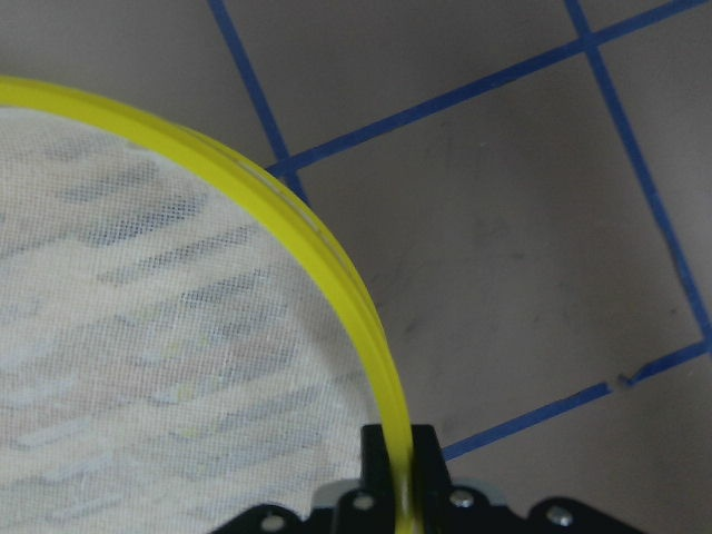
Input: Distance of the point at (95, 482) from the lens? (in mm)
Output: Looks like 188 mm.
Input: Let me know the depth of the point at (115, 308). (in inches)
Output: It's 7.0 in away.
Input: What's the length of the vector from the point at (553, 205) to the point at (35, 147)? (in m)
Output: About 0.322 m apart.
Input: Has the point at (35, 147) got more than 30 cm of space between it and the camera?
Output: no
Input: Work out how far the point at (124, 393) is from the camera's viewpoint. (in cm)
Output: The camera is 18.3 cm from the point at (124, 393).
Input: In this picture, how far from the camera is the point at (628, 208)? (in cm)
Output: About 37.3 cm.
